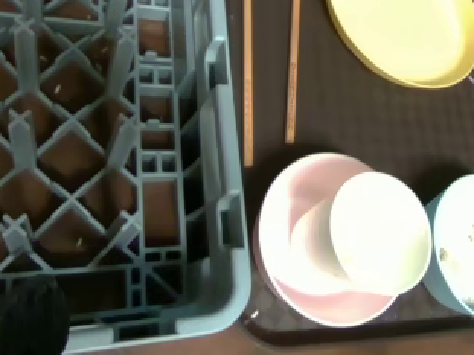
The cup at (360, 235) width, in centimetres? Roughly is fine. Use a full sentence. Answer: Width-wise, the cup at (360, 235) comes in at 10 cm.
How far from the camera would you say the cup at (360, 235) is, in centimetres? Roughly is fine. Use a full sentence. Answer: In this image, the depth of the cup at (360, 235) is roughly 31 cm.
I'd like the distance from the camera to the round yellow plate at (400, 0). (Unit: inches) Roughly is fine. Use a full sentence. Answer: The round yellow plate at (400, 0) lies at roughly 20 in from the camera.
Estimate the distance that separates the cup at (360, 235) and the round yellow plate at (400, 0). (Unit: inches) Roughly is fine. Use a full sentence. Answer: Going straight from the cup at (360, 235) to the round yellow plate at (400, 0) covers 12 in.
